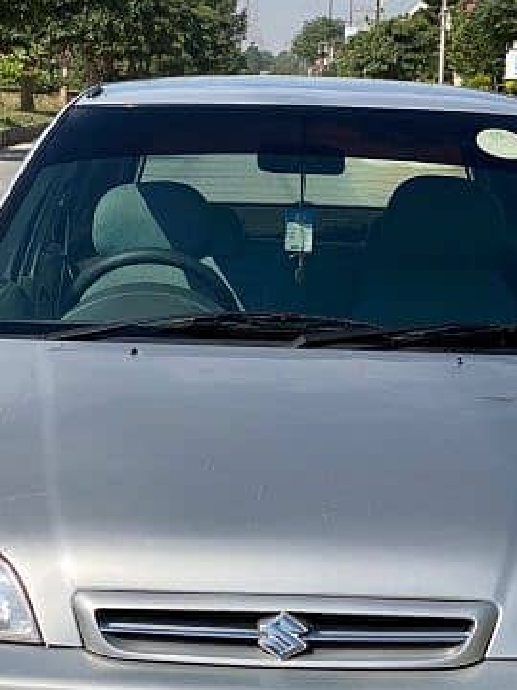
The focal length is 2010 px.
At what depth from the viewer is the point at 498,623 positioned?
11.1 ft

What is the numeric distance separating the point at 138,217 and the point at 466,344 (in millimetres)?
976

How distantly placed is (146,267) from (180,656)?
1653 mm

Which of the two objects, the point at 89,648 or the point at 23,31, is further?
the point at 23,31

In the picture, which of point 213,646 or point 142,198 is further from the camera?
point 142,198

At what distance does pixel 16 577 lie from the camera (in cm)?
345

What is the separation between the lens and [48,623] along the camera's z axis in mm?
3392

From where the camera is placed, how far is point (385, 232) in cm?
486

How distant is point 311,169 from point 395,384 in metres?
1.12

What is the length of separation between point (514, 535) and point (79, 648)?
0.78m

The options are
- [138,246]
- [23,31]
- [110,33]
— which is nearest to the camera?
[138,246]

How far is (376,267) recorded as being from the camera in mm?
4783

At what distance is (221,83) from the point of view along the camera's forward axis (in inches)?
220

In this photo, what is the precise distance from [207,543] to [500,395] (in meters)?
0.94

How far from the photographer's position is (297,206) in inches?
198

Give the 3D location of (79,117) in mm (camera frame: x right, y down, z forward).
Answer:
(-470, -595, 5299)

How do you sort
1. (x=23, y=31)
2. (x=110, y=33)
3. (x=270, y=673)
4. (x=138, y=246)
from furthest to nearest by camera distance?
(x=110, y=33)
(x=23, y=31)
(x=138, y=246)
(x=270, y=673)

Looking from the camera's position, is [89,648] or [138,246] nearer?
[89,648]

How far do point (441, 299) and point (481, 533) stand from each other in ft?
4.15

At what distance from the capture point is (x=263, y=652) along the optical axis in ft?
11.0

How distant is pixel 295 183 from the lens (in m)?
5.11

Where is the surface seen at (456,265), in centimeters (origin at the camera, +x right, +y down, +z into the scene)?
(47, -19, 479)

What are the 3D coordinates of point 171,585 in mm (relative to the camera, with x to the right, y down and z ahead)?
(-147, 404, 3368)
